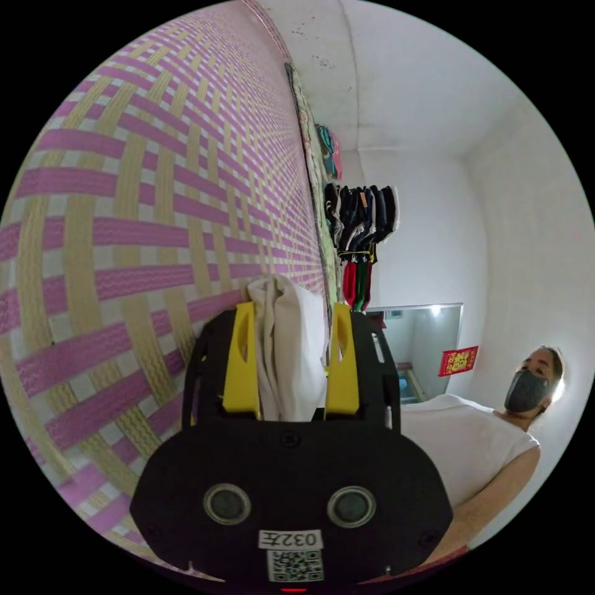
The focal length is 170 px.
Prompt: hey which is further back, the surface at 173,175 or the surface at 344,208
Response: the surface at 344,208

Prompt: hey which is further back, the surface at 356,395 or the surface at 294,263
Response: the surface at 294,263

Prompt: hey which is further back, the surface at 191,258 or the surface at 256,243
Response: the surface at 256,243

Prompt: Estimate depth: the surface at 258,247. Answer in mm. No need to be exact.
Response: roughly 190 mm

